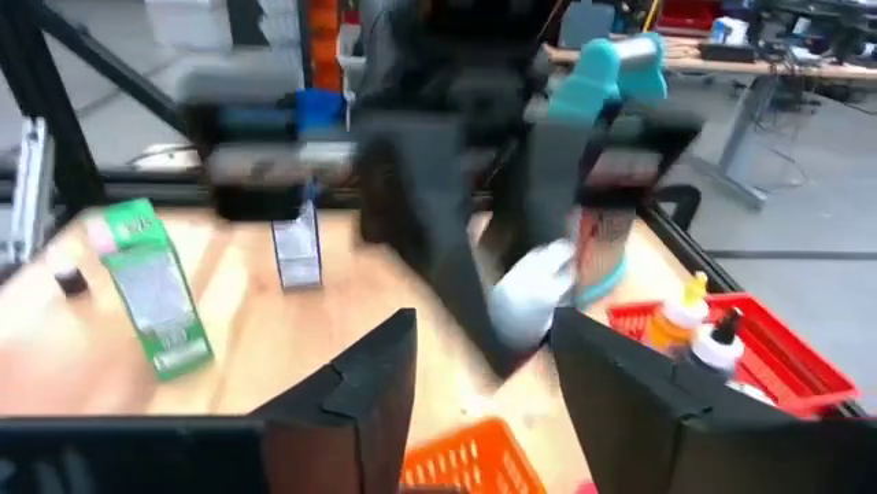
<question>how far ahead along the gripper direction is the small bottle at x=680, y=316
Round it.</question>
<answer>About 19 cm.</answer>
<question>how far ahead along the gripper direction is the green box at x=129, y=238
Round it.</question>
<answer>About 19 cm.</answer>
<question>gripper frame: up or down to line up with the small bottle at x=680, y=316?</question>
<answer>Down.</answer>
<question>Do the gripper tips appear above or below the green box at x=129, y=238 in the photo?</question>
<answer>Below.</answer>
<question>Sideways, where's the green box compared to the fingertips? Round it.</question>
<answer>Left by 22 cm.</answer>
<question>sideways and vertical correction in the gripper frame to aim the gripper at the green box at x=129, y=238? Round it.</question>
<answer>Left by 22 cm, down by 4 cm.</answer>
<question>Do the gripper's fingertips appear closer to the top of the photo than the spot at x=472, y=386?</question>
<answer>Yes.</answer>
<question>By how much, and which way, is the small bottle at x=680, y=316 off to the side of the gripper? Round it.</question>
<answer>Right by 16 cm.</answer>
